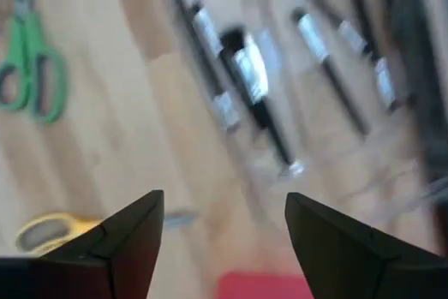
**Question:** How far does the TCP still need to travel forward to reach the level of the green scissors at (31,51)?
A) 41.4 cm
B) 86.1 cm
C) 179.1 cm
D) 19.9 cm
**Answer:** D

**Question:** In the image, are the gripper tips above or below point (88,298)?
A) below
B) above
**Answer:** B

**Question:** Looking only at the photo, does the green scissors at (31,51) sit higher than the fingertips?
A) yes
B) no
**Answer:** A

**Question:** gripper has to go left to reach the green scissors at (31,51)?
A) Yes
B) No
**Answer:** A

